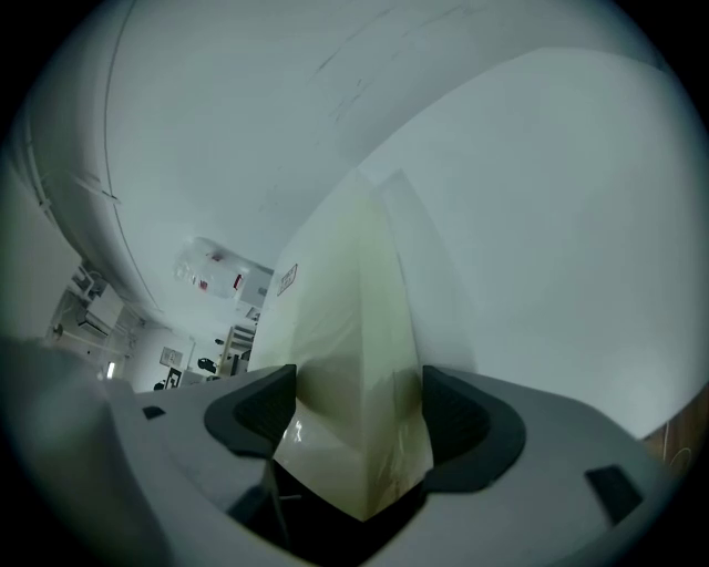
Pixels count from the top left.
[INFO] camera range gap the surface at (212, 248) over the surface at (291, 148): 15.4 inches
